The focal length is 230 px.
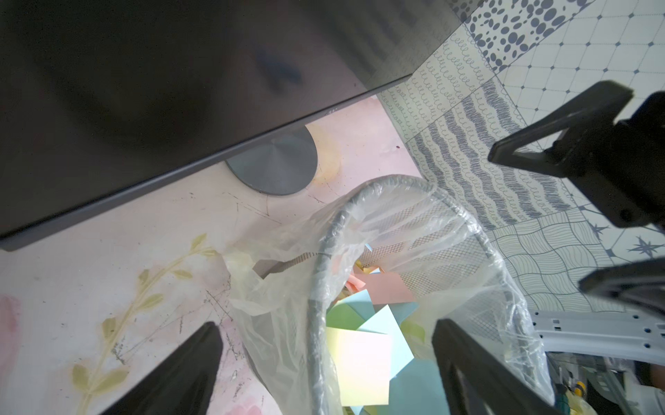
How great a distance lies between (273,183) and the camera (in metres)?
0.43

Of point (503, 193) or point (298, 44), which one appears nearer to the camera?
point (298, 44)

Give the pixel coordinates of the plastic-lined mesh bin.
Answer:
(321,287)

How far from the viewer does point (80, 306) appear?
10.37 inches

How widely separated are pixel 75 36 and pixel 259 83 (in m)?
0.10

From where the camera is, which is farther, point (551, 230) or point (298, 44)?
point (551, 230)

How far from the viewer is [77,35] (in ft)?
0.24

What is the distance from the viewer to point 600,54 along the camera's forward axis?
459 millimetres

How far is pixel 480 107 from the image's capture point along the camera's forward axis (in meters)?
0.63

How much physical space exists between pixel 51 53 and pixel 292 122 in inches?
8.03

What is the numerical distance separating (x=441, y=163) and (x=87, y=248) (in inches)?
32.83

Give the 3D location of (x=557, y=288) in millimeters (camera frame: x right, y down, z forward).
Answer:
(635, 225, 645)

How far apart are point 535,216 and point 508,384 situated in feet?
2.48

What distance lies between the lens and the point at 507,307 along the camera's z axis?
230 millimetres

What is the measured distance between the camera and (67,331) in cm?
25.2

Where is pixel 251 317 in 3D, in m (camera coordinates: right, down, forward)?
(-0.056, 0.079, 0.171)

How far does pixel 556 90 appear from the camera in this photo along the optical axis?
1.699ft

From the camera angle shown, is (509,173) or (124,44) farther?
(509,173)
